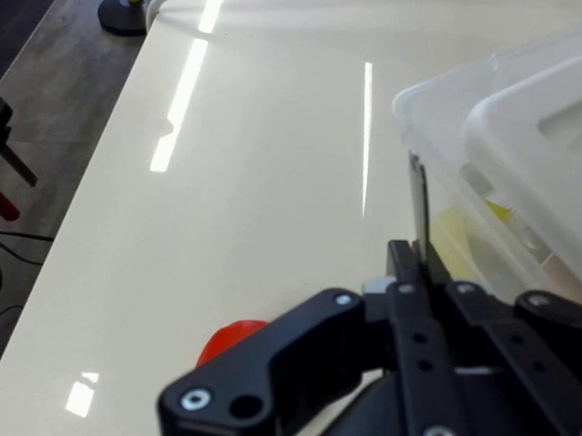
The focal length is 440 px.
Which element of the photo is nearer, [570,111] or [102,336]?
[570,111]

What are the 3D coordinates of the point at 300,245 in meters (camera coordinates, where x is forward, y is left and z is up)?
(0.292, -0.007, -0.018)

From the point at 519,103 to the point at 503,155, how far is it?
28mm

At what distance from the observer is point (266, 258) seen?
11.40 inches

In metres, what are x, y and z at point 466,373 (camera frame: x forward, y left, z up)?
(0.094, -0.038, -0.034)

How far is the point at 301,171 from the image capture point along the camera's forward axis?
326mm

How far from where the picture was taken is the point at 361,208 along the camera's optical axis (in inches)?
11.98

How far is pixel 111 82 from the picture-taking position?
175.9 cm

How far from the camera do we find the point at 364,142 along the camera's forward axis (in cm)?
33.6

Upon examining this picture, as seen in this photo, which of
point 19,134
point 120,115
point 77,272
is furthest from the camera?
point 19,134

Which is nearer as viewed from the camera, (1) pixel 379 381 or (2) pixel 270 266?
(1) pixel 379 381

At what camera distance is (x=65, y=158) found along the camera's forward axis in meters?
1.559

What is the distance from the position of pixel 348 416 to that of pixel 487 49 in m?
0.389

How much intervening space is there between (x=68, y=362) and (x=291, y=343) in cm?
21.3

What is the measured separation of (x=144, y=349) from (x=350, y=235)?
0.142 meters

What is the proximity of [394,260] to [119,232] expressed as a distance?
220 mm

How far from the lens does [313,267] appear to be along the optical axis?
28.3 centimetres

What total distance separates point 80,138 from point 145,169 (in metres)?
1.431

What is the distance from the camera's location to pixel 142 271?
29.2cm

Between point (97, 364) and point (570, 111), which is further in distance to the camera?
point (97, 364)

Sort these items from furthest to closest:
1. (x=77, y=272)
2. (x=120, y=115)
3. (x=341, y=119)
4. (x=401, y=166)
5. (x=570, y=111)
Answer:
(x=120, y=115), (x=341, y=119), (x=401, y=166), (x=77, y=272), (x=570, y=111)

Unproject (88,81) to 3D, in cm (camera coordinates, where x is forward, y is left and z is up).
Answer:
(177.4, 76.8, 52.3)

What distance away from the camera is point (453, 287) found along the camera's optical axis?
0.411 feet
